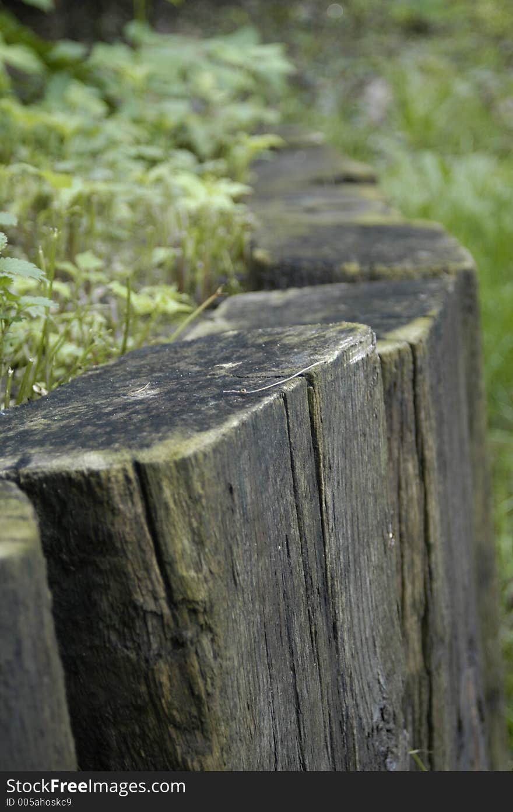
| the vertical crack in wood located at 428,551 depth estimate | 89.0 centimeters. |
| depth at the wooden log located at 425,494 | 88.3 centimeters. |
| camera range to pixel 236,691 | 65.9 centimeters. |
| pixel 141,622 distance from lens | 63.5 centimeters. |
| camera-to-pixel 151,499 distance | 62.2 centimeters. |
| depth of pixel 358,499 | 76.5 centimeters. |
